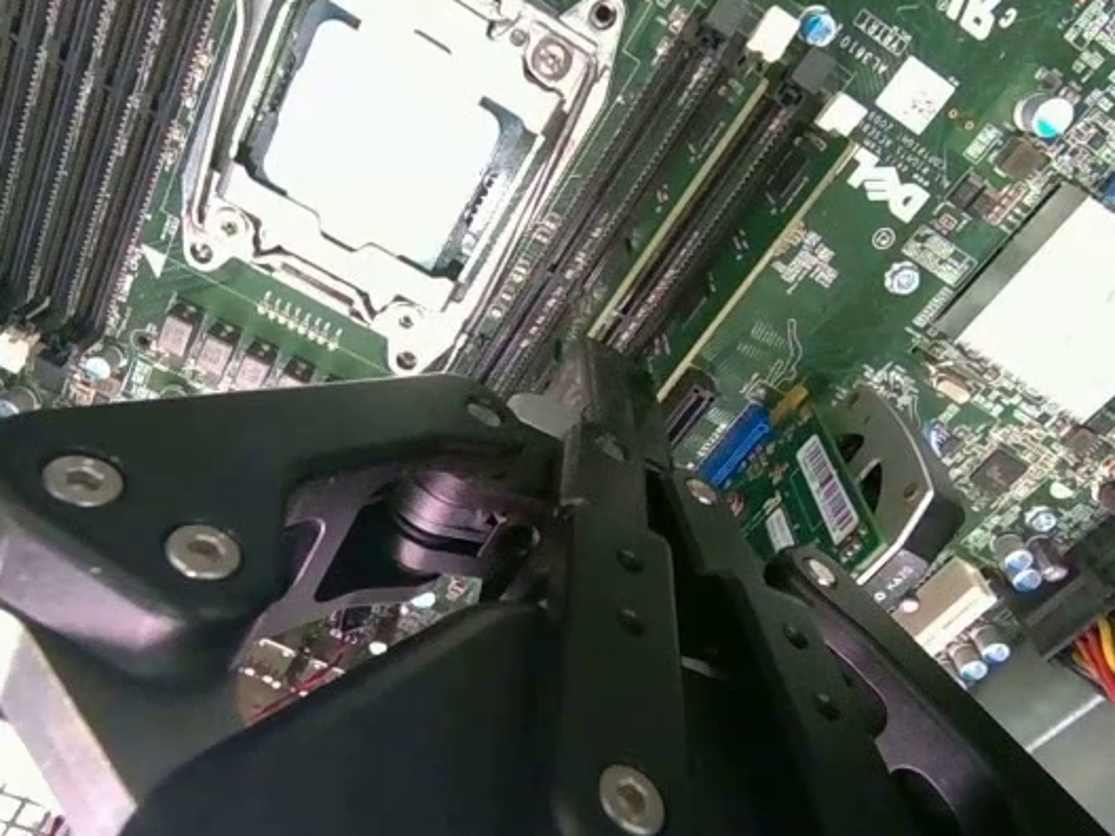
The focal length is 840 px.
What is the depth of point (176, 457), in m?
0.081
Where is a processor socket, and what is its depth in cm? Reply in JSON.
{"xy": [406, 104], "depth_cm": 17.8}
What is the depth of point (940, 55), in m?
0.176
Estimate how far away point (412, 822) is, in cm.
6.2
